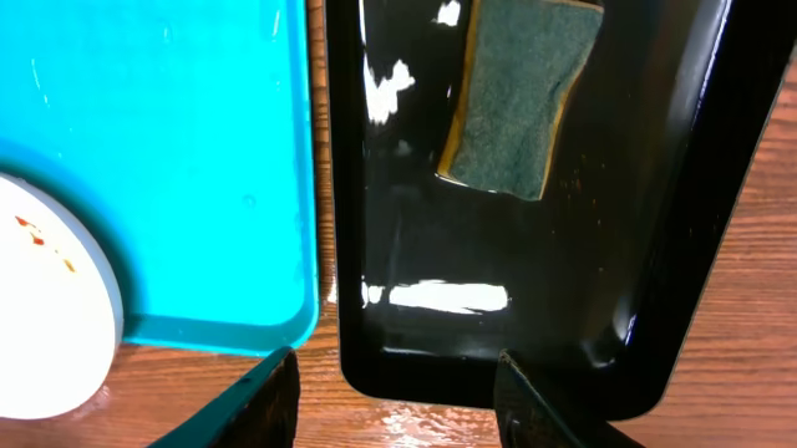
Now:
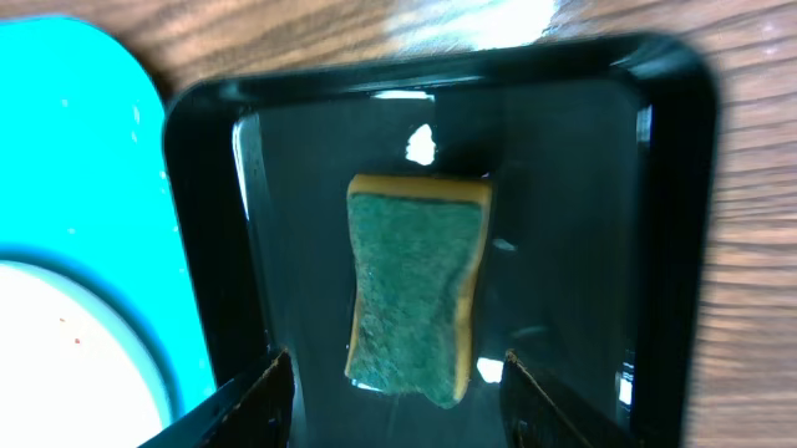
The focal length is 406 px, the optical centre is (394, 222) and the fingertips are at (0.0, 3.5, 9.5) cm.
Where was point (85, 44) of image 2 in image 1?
out of view
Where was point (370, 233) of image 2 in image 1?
[496, 33]
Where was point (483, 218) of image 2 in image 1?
[599, 24]
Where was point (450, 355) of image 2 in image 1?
[545, 154]
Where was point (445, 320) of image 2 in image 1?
[547, 121]
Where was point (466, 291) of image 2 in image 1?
[564, 100]
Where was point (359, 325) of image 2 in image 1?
[462, 129]
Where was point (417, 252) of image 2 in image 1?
[537, 52]
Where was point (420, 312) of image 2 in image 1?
[526, 113]
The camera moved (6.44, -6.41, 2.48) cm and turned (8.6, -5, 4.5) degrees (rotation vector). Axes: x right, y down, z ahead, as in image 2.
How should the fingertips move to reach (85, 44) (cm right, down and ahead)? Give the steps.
In image 1: out of view, so can't triangulate
Depth ≈ 18.2 cm
Right of the camera ≈ -14.1 cm
Down from the camera ≈ -8.1 cm
From the fingertips = (right, down, depth) - fingertips = (-14.1, -8.1, 18.2) - (0.0, 3.5, 9.5) = (-14.1, -11.6, 8.7) cm
Would the fingertips close on that exact spot? no
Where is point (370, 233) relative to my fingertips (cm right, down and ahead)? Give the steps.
In image 1: (496, 33)
Lens distortion: small
Corrected for the turn = (496, 33) rotated by (-8.6, 5, -4.5) degrees = (515, 91)
Shift in x = 515 - 370 = 145 px
Pixels from centre = 515 - 394 = 121 px
Depth = (focal length * move right - pixels from centre * move ahead) / shift = (406 * 6.44 - 121 * 2.48) / 145 = (2614.64 - 300.08) / 145 = 2314.56 / 145 = 16.0 cm
Right of the camera = (x - centre x) * depth / focal length = (370 - 394) * 16.0 / 406 = -0.9 cm
Down from the camera = (y - centre y) * depth / focal length = (233 - 222) * 16.0 / 406 = 0.4 cm
From the fingertips = (right, down, depth) - fingertips = (-0.9, 0.4, 16.0) - (0.0, 3.5, 9.5) = (-0.9, -3.1, 6.5) cm
Would the fingertips close on that exact spot? no
